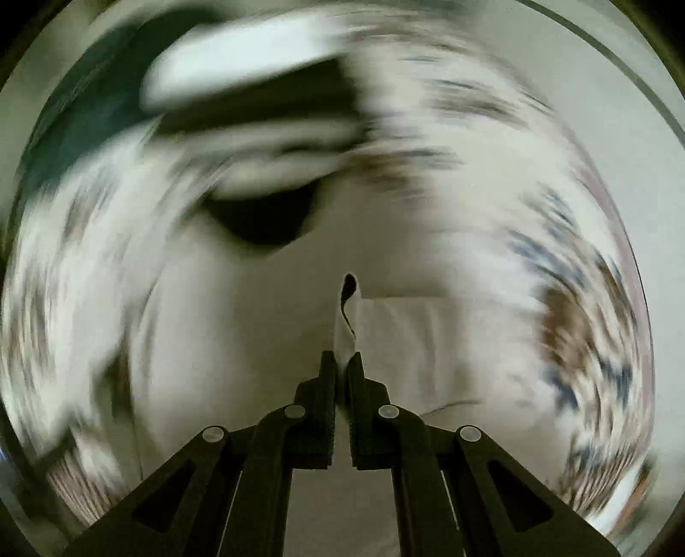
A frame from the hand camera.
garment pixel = column 428, row 334
